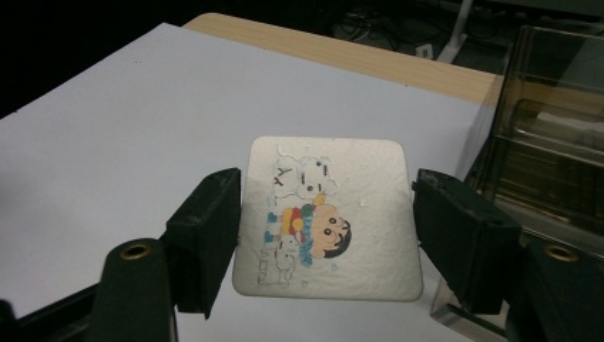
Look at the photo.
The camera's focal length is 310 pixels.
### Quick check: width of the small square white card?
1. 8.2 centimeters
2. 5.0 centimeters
2. 5.0 centimeters

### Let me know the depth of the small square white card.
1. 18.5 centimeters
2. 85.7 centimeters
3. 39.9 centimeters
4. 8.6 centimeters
4. 8.6 centimeters

